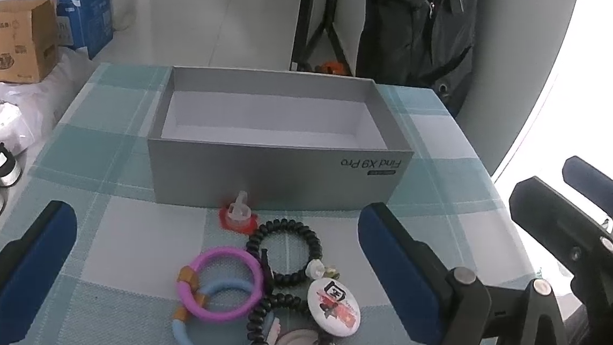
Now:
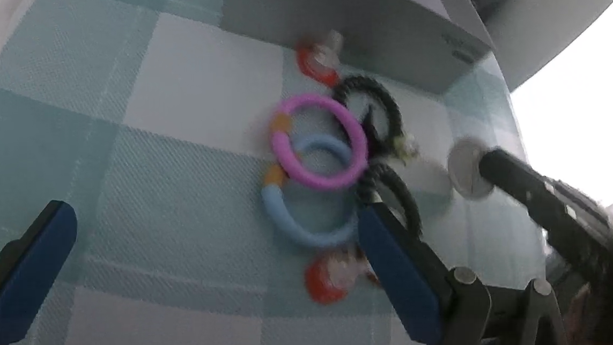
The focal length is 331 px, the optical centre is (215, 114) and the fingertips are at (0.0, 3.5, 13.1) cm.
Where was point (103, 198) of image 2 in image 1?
[63, 326]
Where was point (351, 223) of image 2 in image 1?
out of view
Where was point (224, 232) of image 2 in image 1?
out of view
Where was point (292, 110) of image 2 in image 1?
[202, 262]
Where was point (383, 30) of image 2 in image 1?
[292, 176]
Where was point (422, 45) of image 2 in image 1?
[335, 176]
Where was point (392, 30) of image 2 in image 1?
[301, 173]
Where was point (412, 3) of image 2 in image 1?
[303, 150]
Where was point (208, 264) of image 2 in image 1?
out of view
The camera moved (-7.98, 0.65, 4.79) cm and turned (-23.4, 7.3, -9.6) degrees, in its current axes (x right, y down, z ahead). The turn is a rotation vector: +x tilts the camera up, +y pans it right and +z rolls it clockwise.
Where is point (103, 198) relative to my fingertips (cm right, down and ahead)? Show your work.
Same point in image 1: (63, 326)
Lens distortion: too large to triangulate
Estimated depth ≈ 12.5 cm
Right of the camera ≈ -4.5 cm
Down from the camera ≈ 3.4 cm
Offset = (right, down, depth) - fingertips = (-4.5, 3.4, 12.5) - (0.0, 3.5, 13.1) = (-4.5, -0.1, -0.6) cm
Between the fingers? maybe
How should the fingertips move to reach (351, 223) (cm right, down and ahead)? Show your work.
Same point in image 1: out of view, so can't triangulate
Estimated depth ≈ 13.8 cm
Right of the camera ≈ 6.2 cm
Down from the camera ≈ 5.0 cm
Offset = (right, down, depth) - fingertips = (6.2, 5.0, 13.8) - (0.0, 3.5, 13.1) = (6.2, 1.5, 0.7) cm
Between the fingers? no
